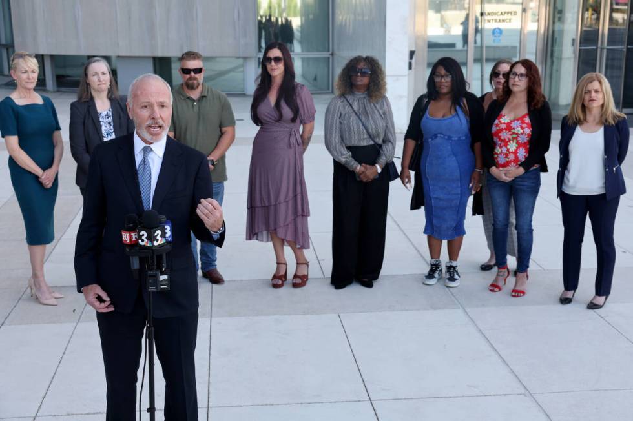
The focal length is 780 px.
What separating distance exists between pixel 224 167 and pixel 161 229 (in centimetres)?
325

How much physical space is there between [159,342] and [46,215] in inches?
105

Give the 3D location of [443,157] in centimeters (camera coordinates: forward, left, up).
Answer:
(586, -96, 40)

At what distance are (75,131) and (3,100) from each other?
524 mm

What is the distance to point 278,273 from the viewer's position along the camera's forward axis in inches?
246

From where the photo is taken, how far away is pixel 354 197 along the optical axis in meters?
6.05

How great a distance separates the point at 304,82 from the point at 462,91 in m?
15.4

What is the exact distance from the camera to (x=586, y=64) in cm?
1585

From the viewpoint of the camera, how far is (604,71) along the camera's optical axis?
1596 cm

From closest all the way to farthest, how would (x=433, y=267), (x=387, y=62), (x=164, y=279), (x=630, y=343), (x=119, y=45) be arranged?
(x=164, y=279)
(x=630, y=343)
(x=433, y=267)
(x=387, y=62)
(x=119, y=45)

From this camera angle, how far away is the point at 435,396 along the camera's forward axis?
4.40 meters

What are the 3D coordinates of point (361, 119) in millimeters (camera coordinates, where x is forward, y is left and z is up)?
(5871, -340, 689)

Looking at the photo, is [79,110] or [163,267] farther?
[79,110]

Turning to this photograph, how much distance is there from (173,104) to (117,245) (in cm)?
269

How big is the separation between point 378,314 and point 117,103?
2.47 metres

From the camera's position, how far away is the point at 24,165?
5.48m

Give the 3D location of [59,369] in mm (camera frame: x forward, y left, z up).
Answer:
(4688, 1555, -964)

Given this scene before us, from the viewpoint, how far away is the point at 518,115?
571 cm

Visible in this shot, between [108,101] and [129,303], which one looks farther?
[108,101]

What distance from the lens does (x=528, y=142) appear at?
5.70 m

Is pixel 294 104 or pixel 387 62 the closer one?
pixel 294 104

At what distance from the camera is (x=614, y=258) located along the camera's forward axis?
562 centimetres

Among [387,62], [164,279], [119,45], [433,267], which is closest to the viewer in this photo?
[164,279]
